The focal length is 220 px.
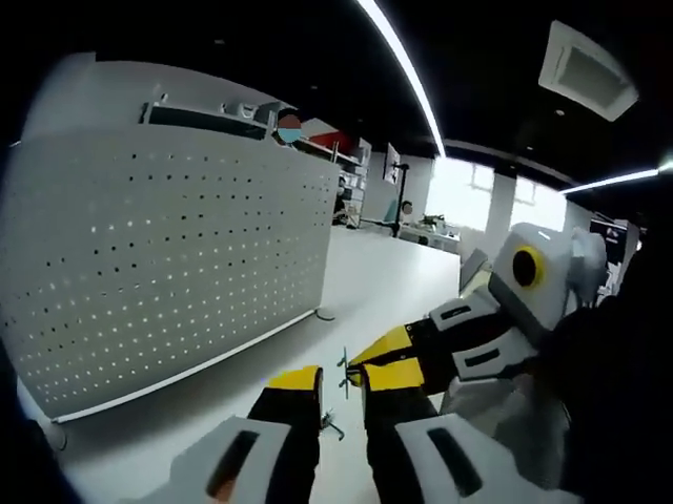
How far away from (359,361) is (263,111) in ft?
10.16

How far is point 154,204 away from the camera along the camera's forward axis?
0.618 feet

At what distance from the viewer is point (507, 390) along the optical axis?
8.6cm

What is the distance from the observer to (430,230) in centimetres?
337.1

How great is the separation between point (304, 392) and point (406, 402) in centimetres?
3.9

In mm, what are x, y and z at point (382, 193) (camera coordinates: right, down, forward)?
(1107, -1724, 5462)

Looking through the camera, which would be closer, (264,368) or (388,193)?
(264,368)

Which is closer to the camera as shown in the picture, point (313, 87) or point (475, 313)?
point (475, 313)

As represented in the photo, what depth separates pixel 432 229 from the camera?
340.7 centimetres

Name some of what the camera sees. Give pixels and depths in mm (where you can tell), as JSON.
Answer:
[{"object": "white perforated mounting plate", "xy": [158, 263], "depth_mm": 212}, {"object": "white table", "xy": [388, 277], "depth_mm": 921}, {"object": "thin metal wire", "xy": [344, 366]}]

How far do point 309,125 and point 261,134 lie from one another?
4.848 ft

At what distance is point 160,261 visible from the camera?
214mm

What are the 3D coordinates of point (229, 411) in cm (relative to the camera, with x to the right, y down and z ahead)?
(-15.8, 21.8, 24.0)

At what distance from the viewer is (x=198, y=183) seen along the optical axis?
0.23 meters

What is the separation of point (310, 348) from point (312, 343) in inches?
0.57

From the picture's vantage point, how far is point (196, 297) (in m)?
0.27

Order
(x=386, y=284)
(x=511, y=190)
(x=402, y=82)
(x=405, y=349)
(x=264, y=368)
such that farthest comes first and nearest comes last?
(x=511, y=190)
(x=402, y=82)
(x=386, y=284)
(x=264, y=368)
(x=405, y=349)

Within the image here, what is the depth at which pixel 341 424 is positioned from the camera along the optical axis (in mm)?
259
